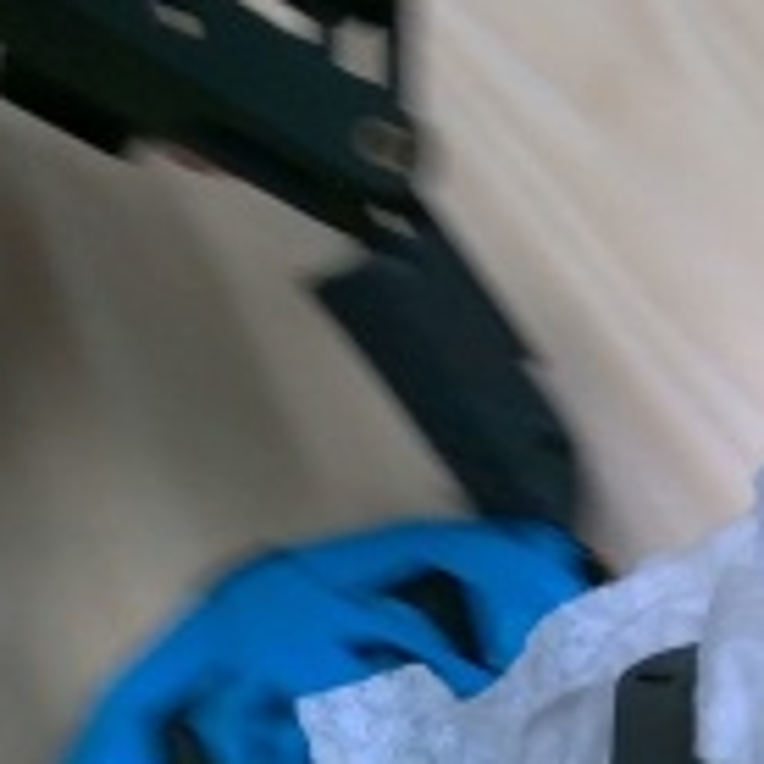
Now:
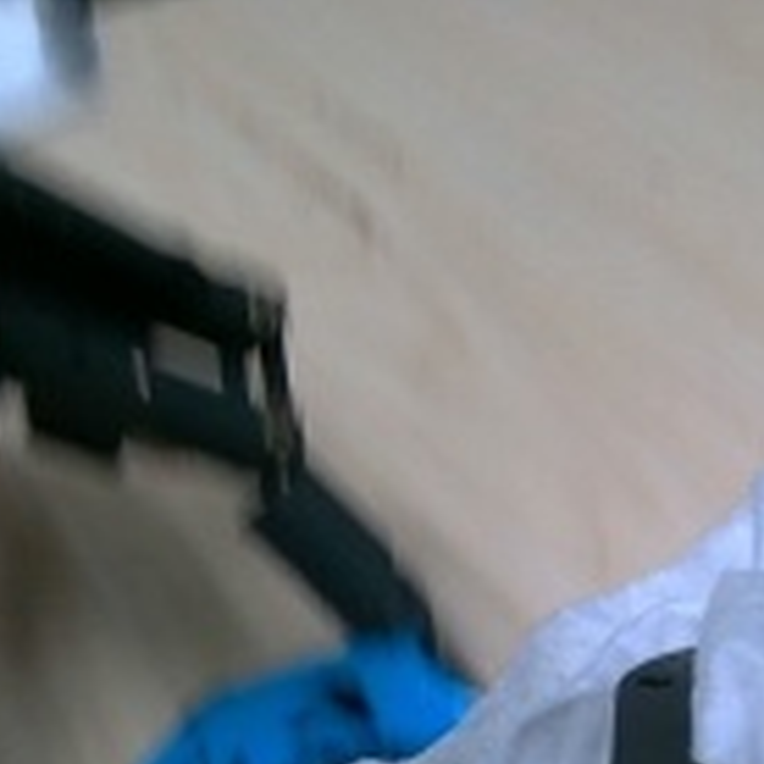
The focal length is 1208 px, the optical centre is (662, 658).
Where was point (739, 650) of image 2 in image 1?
moved
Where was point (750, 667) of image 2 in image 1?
moved
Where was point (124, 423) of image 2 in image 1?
[157, 124]
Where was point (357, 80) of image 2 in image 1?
out of view
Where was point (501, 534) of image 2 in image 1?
[691, 364]
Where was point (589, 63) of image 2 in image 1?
out of view
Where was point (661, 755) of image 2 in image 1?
on the gripper
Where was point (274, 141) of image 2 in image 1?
out of view
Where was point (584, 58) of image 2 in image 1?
out of view
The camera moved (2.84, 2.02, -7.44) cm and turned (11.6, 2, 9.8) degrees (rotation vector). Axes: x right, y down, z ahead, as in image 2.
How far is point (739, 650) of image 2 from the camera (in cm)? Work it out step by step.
In image 1: it moved, so can't triangulate
Depth ~ 8.4 cm
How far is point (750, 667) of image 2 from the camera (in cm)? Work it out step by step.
In image 1: it moved, so can't triangulate
Depth ~ 8.2 cm
